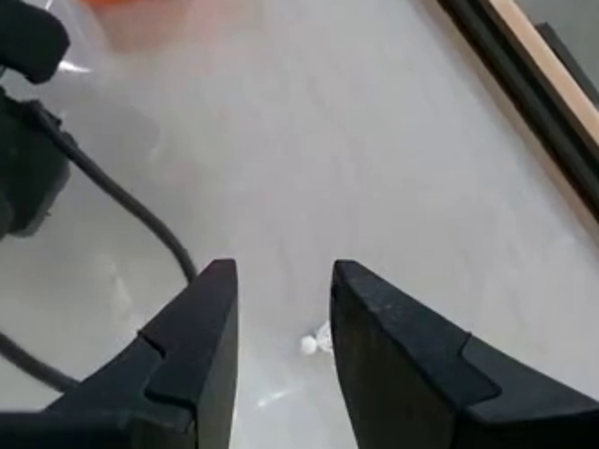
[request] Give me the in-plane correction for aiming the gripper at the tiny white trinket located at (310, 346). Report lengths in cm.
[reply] Right: 3.3cm, then down: 15.8cm
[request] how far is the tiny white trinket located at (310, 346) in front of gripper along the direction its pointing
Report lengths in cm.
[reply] Roughly 21.3cm
